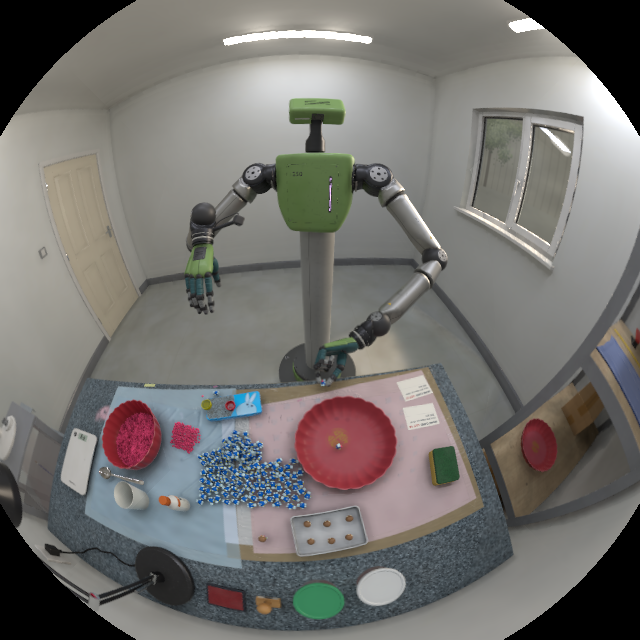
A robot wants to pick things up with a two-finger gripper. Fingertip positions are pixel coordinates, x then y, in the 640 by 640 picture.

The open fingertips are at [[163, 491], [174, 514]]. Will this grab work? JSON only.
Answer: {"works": true}

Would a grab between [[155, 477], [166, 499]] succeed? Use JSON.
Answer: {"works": false, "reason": "finger_hits_object"}

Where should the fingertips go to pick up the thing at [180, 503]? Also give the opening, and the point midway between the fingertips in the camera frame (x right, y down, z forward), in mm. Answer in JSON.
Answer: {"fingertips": [[171, 512], [172, 492]], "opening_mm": 49, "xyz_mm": [-319, 393, 285]}

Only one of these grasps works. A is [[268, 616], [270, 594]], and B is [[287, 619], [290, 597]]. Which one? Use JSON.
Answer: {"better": "A", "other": "misses"}

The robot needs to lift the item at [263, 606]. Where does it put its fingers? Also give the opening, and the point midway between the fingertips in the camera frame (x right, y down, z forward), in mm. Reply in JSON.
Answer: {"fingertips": [[267, 616], [269, 594]], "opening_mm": 64, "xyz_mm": [-100, 552, 152]}

